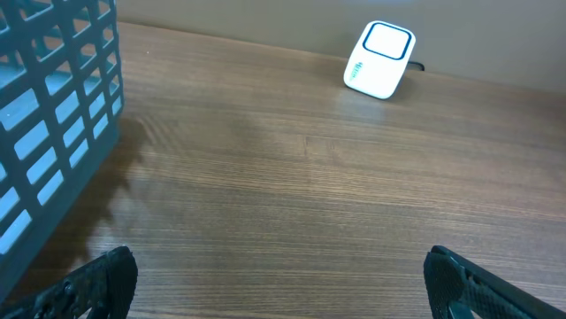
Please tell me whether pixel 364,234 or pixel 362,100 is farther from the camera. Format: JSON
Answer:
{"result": "pixel 362,100"}
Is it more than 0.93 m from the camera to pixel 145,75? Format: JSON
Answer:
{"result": false}
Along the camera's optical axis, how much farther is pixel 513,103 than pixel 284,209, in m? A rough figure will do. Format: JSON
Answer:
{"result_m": 0.29}
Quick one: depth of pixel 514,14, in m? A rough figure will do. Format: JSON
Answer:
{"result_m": 0.55}
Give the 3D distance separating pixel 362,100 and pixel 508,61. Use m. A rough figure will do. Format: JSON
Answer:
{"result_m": 0.40}
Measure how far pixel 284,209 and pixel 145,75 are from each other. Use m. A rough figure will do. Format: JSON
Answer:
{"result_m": 0.30}
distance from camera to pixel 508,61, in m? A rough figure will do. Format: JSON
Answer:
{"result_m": 0.61}
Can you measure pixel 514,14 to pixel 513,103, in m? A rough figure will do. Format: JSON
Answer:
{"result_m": 0.17}
